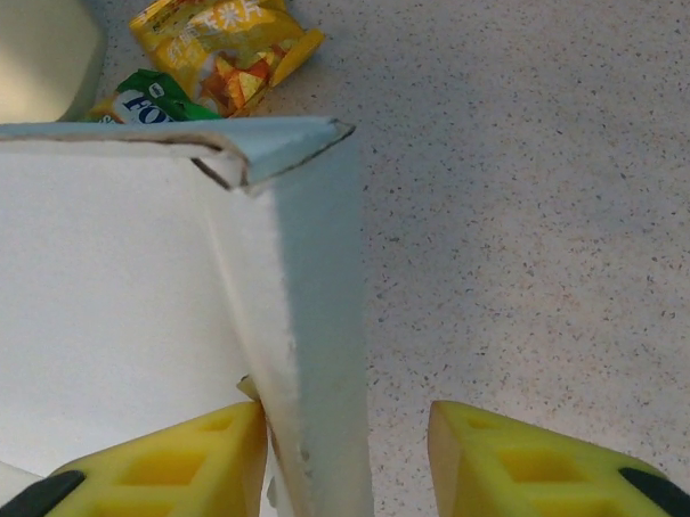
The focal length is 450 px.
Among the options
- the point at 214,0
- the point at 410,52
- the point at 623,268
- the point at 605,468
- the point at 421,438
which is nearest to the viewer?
the point at 605,468

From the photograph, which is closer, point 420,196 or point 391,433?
point 391,433

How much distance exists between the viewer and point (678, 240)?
1.070 ft

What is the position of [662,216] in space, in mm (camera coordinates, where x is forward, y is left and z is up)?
(331, -236, 31)

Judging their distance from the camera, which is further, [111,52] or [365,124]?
[111,52]

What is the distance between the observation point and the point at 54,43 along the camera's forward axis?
1.071 ft

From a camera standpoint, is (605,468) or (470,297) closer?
(605,468)

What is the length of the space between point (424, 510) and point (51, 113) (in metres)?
0.40

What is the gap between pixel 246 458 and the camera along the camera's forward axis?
77 millimetres

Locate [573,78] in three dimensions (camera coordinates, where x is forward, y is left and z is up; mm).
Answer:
(361, -185, 147)

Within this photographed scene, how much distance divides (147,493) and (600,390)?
1.060 ft

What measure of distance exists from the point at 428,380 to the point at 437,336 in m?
0.03

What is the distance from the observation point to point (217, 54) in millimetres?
340

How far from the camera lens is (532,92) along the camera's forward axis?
36.0 centimetres

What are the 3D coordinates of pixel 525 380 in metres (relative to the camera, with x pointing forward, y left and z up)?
(0.308, -0.124, -0.085)

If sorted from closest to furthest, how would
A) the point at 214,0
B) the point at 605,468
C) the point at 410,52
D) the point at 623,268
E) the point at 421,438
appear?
1. the point at 605,468
2. the point at 421,438
3. the point at 623,268
4. the point at 214,0
5. the point at 410,52

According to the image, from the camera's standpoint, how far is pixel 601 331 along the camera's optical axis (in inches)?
12.34

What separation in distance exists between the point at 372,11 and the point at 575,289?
11.17 inches

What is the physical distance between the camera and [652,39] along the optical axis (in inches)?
14.41

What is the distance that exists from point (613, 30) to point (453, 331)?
0.944 feet

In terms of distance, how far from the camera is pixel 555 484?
0.195 ft

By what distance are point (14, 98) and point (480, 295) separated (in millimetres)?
364

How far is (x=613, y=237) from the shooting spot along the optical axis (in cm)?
32.9
